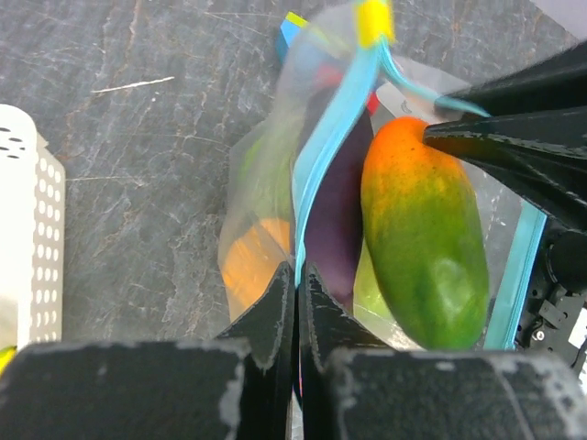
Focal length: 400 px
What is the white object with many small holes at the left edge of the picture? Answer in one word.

Basket

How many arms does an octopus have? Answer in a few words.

It has eight arms.

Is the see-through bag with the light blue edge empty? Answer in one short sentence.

No, there are several things in it.

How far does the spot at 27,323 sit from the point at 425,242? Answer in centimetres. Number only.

22.5

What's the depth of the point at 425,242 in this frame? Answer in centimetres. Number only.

17.2

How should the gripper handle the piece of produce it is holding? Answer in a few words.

Grip it gently, without squeezing hard.

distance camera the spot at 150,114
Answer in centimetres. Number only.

34.9

